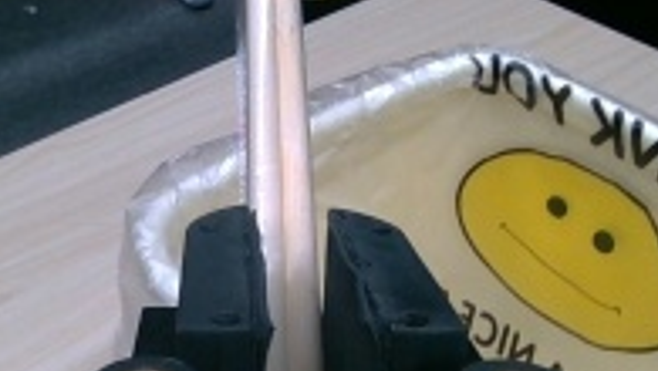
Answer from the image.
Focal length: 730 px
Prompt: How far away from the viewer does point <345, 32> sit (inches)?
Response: 22.2 in

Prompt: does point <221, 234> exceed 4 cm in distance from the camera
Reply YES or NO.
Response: YES

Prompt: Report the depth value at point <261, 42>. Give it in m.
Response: 0.139 m

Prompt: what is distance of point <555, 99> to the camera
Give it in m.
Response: 0.256 m

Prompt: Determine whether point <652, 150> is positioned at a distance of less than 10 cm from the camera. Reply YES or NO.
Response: NO

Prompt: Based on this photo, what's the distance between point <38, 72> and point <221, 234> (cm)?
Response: 167.3 cm

